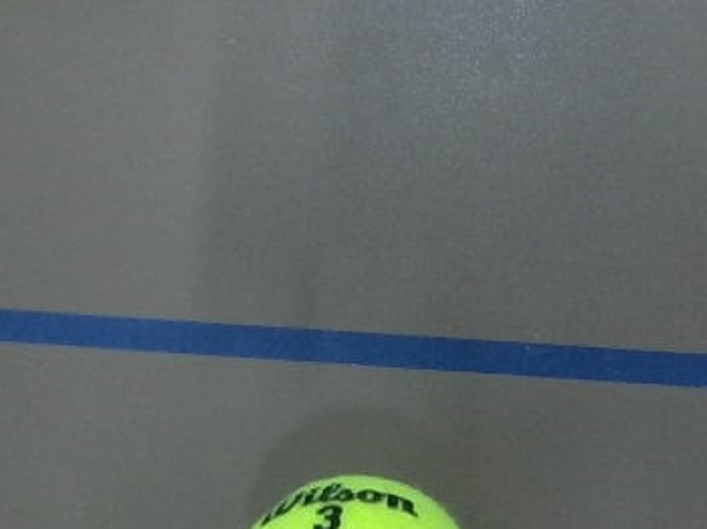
(1) What's the distance from my viewpoint to the spot at pixel (59, 412) (centimeters)? No need to be exact.
Solution: 30
(2) I need to know if the spot at pixel (27, 33) is closer than 20 centimeters to the camera. Reply YES or NO.
Solution: NO
(3) What depth would a depth sensor at the camera report for the spot at pixel (158, 219) (centimeters)? No need to be exact.
Solution: 30
(4) If you measured straight from the spot at pixel (346, 59) to the spot at pixel (158, 219) with a ruler, what would you get (centimeters)? No need to be exact.
Solution: 8
(5) camera to the spot at pixel (346, 59) distance pls
In centimeters, please. No need to be exact.
Solution: 30
(6) Could you estimate how far the spot at pixel (5, 291) is from the camera (centimeters)? No need to be exact.
Solution: 31
(7) Depth to the spot at pixel (310, 384), please. In centimeters, please. No need to be exact.
Solution: 29
